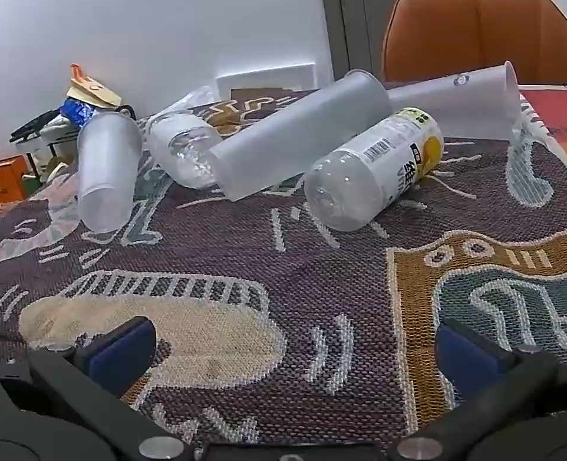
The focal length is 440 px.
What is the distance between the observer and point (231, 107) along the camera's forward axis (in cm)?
68.9

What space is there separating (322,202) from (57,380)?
0.271 metres

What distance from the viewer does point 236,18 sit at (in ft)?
5.611

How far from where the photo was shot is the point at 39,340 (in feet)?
0.922

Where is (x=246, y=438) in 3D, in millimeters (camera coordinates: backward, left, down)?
(-201, 19, 103)

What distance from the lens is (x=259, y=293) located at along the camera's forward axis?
294mm

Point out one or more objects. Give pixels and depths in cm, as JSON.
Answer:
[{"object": "labelled bottle", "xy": [374, 172], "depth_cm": 31.0}, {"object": "orange chair", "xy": [486, 33], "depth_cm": 80.2}]

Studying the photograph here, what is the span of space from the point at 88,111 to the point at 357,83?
1.769m

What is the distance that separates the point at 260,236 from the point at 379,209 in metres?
0.098

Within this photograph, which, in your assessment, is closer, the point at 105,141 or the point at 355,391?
the point at 355,391

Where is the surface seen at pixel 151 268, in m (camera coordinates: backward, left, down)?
(-0.340, 0.105, 0.031)

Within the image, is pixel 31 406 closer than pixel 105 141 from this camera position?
Yes

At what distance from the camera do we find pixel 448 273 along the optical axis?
0.869ft

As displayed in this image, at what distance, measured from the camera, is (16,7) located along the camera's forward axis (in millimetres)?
1749

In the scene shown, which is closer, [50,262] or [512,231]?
[512,231]

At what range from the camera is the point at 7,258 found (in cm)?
39.4

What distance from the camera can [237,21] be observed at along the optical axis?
5.632 ft

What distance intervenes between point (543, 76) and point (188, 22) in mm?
1489
